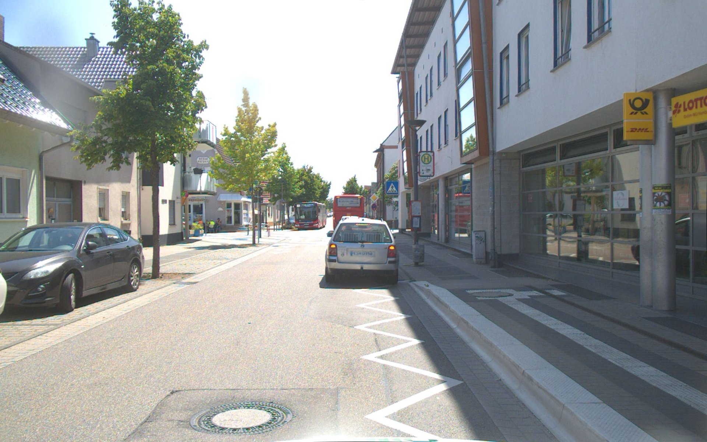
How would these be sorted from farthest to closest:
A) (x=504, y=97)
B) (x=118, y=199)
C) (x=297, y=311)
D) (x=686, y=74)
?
(x=118, y=199), (x=504, y=97), (x=297, y=311), (x=686, y=74)

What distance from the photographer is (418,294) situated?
39.1 ft

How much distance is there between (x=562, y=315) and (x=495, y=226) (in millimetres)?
9240

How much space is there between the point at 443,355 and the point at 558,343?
4.05 ft

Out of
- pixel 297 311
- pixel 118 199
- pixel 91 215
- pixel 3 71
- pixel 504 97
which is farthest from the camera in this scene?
pixel 118 199

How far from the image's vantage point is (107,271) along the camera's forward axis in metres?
11.3

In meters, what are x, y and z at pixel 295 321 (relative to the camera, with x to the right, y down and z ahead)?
(-0.93, 1.45, 8.65)

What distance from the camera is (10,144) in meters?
16.9

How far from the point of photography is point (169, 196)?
33.4 meters

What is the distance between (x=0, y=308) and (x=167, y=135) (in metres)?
9.30

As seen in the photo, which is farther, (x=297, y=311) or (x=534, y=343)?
(x=297, y=311)

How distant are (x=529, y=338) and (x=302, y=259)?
14.7 m

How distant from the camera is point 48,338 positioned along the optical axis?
800 centimetres

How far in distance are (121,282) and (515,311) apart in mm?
7805

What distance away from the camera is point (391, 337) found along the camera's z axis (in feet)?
25.0

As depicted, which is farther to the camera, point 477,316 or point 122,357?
point 477,316

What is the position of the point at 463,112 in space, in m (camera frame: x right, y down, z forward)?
(3.47, -3.34, 19.92)

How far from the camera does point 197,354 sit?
21.9 feet

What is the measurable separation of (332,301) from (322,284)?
2.51 m

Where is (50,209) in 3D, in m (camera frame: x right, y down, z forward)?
(-10.42, -0.26, 20.10)

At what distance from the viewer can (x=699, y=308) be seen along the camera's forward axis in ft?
27.4

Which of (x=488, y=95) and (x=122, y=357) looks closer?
(x=122, y=357)

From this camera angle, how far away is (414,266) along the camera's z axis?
1774 cm
